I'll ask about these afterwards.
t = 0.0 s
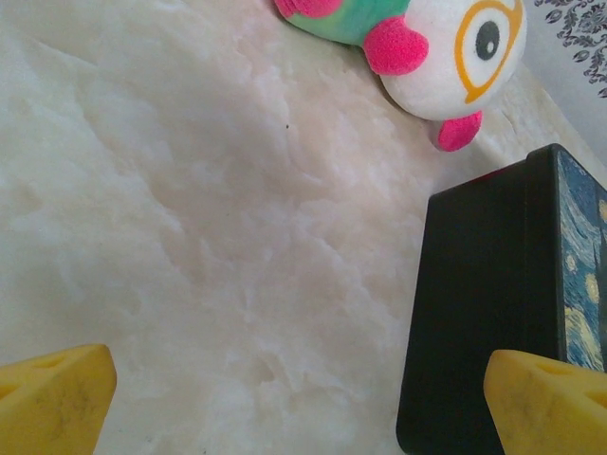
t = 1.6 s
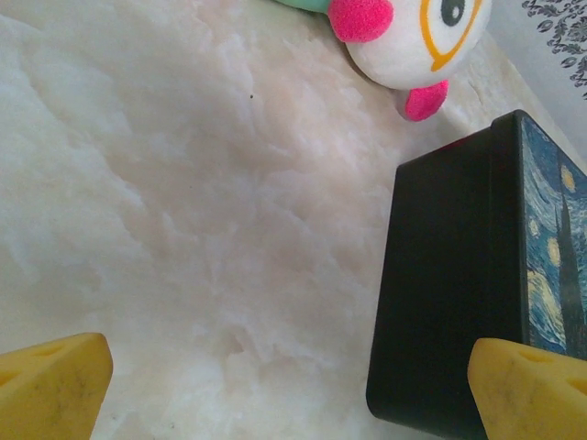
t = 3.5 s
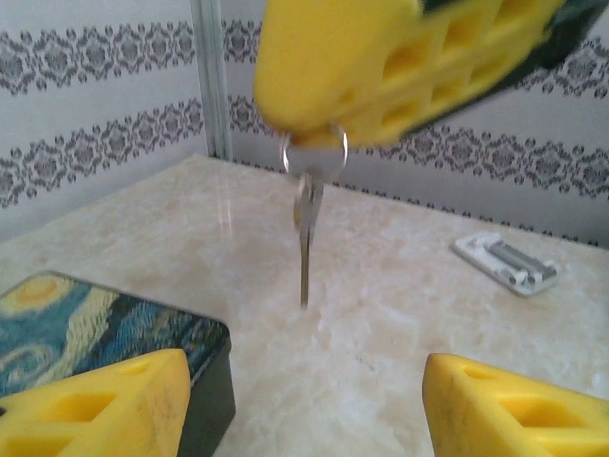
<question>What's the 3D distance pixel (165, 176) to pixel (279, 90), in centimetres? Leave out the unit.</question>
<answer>65.6</answer>
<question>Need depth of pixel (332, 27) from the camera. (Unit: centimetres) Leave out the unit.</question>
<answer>7.1</answer>
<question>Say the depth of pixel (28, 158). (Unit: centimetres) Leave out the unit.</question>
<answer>52.3</answer>
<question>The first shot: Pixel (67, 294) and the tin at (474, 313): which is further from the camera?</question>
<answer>tin at (474, 313)</answer>
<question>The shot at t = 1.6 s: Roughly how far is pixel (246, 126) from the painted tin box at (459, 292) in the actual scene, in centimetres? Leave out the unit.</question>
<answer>14.2</answer>
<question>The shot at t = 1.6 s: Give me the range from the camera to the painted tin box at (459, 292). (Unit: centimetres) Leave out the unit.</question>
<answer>18.2</answer>
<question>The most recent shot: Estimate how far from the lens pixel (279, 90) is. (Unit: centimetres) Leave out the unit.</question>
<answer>8.2</answer>
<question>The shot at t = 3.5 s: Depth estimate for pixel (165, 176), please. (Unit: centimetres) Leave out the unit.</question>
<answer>69.0</answer>
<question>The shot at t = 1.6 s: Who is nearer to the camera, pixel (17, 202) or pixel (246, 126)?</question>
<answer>pixel (17, 202)</answer>
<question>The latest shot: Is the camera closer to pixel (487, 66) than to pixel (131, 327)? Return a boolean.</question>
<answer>true</answer>
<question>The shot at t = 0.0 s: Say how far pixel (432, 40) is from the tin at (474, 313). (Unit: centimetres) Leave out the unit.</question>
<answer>16.1</answer>
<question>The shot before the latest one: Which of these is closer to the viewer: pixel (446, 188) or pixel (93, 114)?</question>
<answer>pixel (93, 114)</answer>
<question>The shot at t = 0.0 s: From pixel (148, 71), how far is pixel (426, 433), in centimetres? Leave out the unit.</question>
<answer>22.8</answer>
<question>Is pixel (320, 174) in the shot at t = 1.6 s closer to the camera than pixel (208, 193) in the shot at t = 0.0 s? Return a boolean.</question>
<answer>false</answer>
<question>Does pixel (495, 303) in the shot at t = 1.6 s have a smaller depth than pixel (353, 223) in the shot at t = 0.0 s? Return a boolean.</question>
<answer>true</answer>
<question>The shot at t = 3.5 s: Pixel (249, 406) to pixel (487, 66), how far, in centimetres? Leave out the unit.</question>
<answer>29.3</answer>
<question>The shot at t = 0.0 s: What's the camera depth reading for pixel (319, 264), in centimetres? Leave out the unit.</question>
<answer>20.5</answer>
